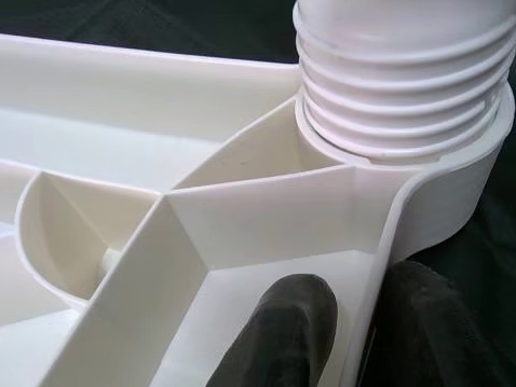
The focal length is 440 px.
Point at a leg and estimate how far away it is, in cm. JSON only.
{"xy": [407, 71], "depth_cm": 8.9}
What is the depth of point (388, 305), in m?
0.087
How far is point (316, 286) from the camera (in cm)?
8.7
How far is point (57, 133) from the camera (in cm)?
20.4
